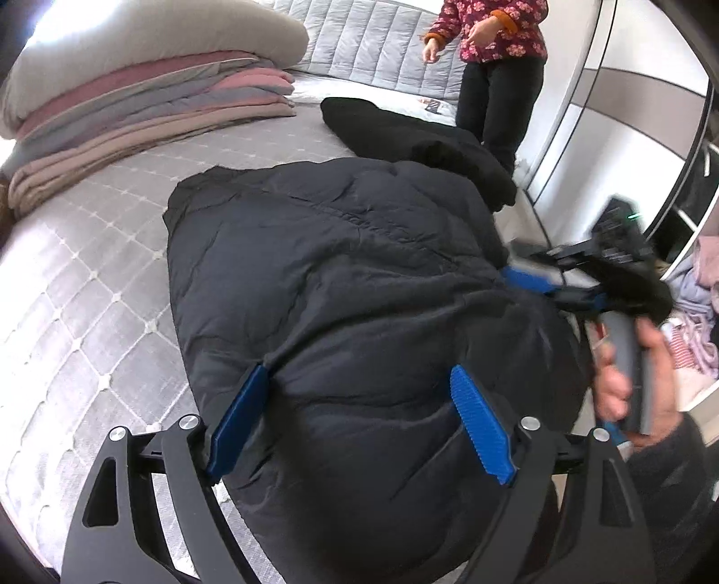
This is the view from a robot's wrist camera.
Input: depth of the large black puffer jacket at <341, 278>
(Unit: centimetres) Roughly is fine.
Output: About 14 centimetres
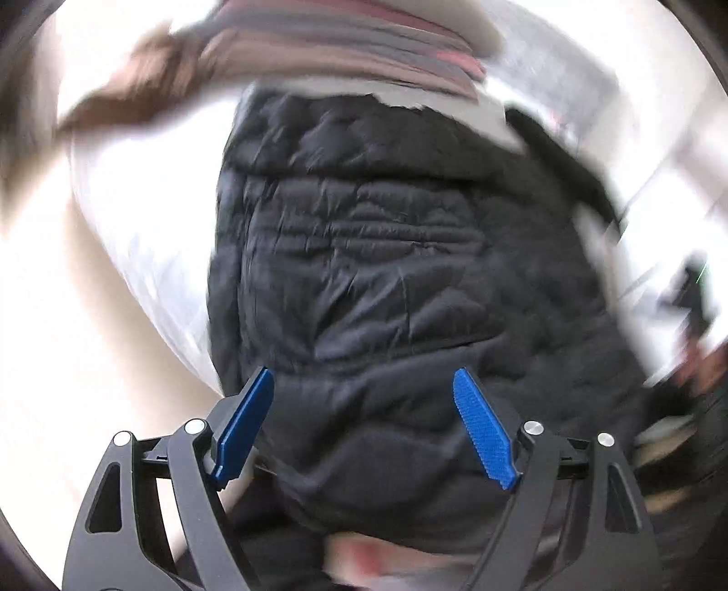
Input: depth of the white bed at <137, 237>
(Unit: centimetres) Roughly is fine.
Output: About 19 centimetres
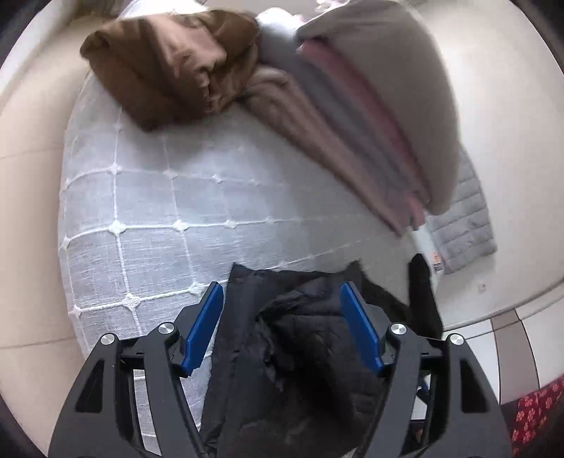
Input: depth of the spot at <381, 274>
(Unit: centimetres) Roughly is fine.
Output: About 57 centimetres
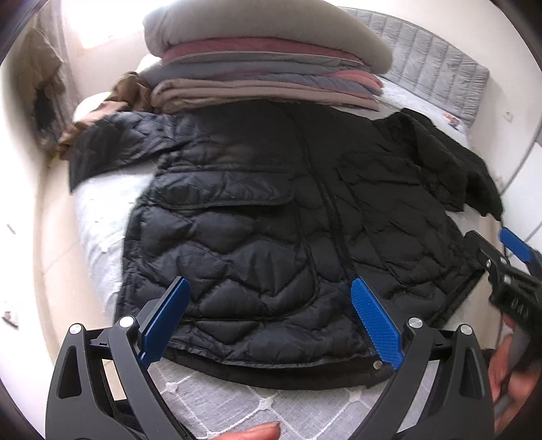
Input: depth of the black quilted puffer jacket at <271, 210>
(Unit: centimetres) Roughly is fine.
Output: About 29 centimetres
